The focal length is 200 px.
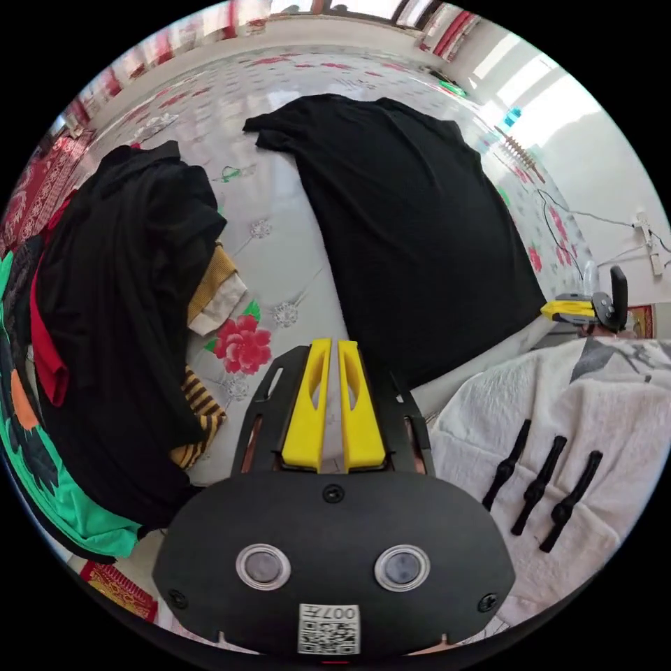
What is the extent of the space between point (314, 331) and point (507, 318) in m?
0.43

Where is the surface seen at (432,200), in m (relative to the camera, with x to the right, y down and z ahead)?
(0.197, -0.294, 0.326)

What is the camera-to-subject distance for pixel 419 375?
1.002 feet

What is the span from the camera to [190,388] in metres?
0.24

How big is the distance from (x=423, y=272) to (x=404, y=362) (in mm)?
160

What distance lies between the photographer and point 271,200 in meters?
0.28

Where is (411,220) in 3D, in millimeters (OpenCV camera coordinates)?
(136, -224, 315)

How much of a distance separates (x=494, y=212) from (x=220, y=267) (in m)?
0.66

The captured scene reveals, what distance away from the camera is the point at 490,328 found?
0.34 metres

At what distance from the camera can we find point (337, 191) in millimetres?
295

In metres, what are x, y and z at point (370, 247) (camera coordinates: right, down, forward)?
(0.050, -0.151, 0.298)

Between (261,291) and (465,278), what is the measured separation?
1.227 feet

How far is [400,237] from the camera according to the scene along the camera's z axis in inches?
12.16

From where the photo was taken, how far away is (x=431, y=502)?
4.2 centimetres

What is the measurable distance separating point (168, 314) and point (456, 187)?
0.64 m

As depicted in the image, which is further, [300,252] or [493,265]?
[493,265]

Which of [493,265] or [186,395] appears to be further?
[493,265]

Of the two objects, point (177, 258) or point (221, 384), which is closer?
point (177, 258)

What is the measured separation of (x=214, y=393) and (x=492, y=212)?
0.75 meters

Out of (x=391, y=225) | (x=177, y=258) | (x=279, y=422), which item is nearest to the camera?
(x=279, y=422)

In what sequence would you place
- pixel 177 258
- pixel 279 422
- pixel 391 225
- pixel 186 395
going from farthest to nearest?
pixel 391 225 > pixel 186 395 > pixel 177 258 > pixel 279 422

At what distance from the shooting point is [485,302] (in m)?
0.34

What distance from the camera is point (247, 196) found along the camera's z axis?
27.3 centimetres
